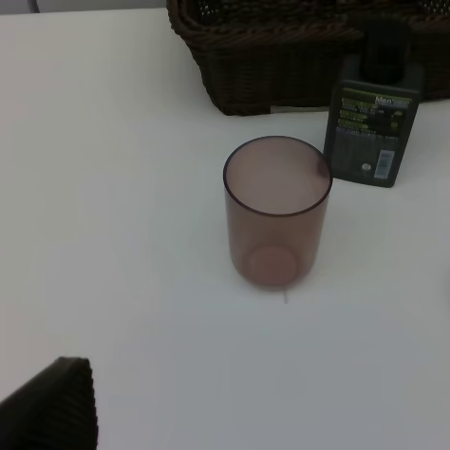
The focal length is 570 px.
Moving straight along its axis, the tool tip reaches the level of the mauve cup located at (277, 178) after 10.6 in.
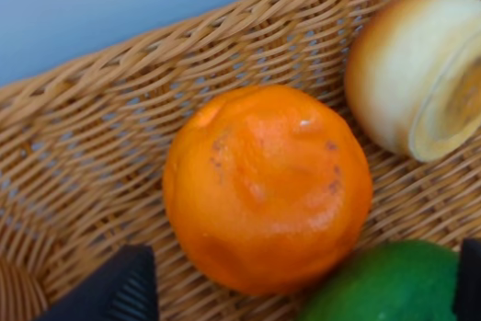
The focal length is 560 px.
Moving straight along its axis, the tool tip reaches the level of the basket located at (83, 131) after 3.2 in.
